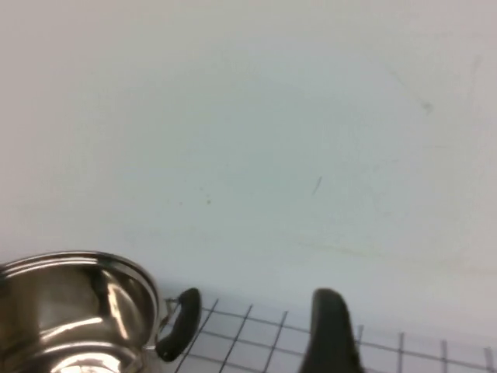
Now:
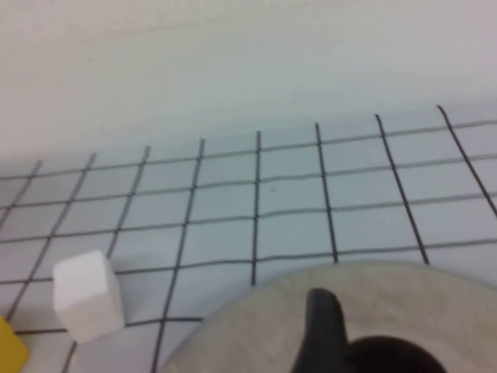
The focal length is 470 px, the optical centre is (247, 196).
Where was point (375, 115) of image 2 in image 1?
[444, 341]
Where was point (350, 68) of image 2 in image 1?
[432, 309]
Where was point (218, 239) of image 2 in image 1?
out of view
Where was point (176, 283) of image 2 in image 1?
out of view
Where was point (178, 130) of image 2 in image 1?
[305, 309]
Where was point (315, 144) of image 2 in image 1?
[397, 351]
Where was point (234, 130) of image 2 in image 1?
hidden
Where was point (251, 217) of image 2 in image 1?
out of view
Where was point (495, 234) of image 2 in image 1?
out of view
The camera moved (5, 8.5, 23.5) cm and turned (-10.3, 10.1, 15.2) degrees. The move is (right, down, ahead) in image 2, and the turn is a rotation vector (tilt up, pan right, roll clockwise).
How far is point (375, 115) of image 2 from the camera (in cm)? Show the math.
Same point in image 1: (444, 341)
Lens distortion: small
With the camera's turn undone = (444, 341) rotated by (10.3, -10.1, -15.2) degrees = (366, 207)
Disparity in y = 207 - 115 = 92 px
Pixels from centre = 207 - 196 = 11 px
Depth = (focal length * move down - pixels from centre * move ahead) / disparity = (470 * 8.5 - 11 * 23.5) / 92 = (3995 - 258.5) / 92 = 3736.5 / 92 = 40.6 cm
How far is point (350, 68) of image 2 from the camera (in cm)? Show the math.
Same point in image 1: (432, 309)
Lens distortion: small
With the camera's turn undone = (432, 309) rotated by (10.3, -10.1, -15.2) degrees = (350, 182)
Disparity in y = 182 - 68 = 114 px
Pixels from centre = 182 - 196 = -14 px
Depth = (focal length * move down - pixels from centre * move ahead) / disparity = (470 * 8.5 - (-14) * 23.5) / 114 = (3995 - (-329)) / 114 = 4324 / 114 = 37.9 cm
